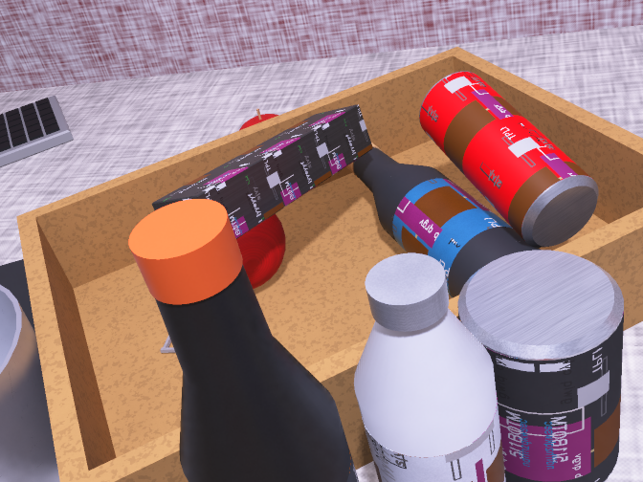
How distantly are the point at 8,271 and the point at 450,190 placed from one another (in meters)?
0.401

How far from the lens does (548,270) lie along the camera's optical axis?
13.90 inches

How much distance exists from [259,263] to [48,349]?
0.507 feet

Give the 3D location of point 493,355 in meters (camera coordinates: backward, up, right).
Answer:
(-0.328, -0.050, 0.076)

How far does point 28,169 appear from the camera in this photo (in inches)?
32.58

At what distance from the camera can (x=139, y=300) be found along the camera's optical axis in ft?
1.916

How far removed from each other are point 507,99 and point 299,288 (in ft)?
0.747

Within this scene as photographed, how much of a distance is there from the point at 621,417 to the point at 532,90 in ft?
0.884

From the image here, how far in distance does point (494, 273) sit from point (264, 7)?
620mm

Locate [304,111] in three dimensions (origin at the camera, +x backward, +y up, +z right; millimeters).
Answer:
(-626, 109, -14)

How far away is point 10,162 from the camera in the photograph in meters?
0.847

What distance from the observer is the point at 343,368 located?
378mm

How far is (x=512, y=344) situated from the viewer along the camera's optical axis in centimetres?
32.1

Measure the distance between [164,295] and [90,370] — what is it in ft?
1.053

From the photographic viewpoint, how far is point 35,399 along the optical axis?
1.411 ft

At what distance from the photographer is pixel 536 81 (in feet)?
2.447

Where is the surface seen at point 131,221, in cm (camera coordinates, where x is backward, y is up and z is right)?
(-60.8, 1.6, -15.4)

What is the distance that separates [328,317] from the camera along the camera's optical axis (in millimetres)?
522
